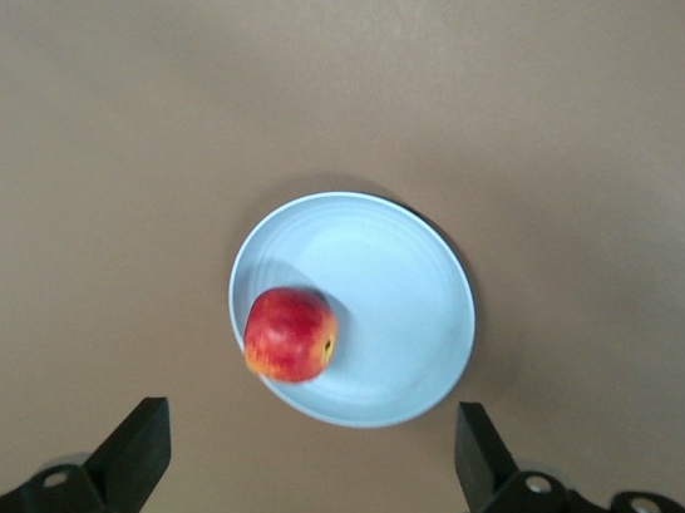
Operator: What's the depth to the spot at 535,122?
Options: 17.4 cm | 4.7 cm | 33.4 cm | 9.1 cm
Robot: 33.4 cm
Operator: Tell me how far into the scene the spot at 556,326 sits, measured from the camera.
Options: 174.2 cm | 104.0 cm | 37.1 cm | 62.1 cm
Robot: 37.1 cm
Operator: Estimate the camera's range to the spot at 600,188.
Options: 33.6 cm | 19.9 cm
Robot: 33.6 cm
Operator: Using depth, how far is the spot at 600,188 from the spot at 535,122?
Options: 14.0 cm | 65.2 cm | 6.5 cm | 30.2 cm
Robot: 6.5 cm
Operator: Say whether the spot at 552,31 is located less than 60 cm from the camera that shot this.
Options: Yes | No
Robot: Yes
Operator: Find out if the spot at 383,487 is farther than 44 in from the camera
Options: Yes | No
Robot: No
